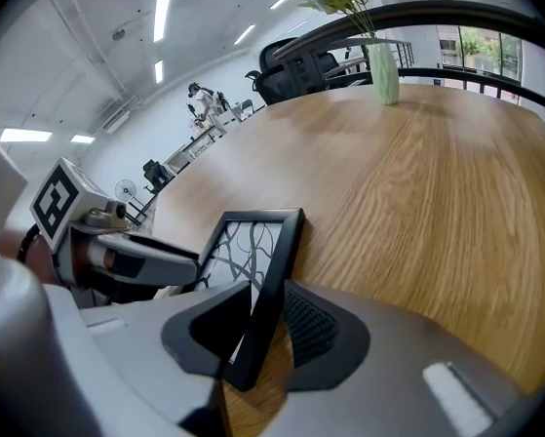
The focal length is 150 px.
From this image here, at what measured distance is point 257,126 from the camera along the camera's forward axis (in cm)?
50.6

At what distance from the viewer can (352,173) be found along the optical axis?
0.153 metres

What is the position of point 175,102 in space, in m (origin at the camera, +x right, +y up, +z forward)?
(-3.220, 3.801, 3.541)

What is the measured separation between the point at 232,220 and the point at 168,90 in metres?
6.099

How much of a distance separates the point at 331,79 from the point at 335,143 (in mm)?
628

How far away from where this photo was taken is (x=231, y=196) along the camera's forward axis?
245mm

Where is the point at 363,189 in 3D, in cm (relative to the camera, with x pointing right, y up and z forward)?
(9.2, 2.8, 13.4)

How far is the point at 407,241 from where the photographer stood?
0.089m

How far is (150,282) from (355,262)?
17.6 centimetres

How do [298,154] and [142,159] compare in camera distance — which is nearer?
[298,154]

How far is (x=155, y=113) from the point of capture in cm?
333.4

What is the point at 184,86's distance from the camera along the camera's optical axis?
3397 mm

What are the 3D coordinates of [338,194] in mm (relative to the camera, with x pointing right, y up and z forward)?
(70, 25, 146)

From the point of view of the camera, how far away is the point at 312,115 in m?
0.327

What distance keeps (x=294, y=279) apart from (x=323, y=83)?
0.850 m

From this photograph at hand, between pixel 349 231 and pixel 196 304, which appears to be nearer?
pixel 196 304

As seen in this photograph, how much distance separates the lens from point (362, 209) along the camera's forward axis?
12.3 centimetres

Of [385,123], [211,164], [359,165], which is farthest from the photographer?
[211,164]

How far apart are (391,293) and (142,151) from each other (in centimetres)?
607.1

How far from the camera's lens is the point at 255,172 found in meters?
0.260

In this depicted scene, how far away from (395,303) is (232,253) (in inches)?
5.82

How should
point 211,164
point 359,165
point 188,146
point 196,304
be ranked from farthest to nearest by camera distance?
point 188,146 → point 211,164 → point 359,165 → point 196,304
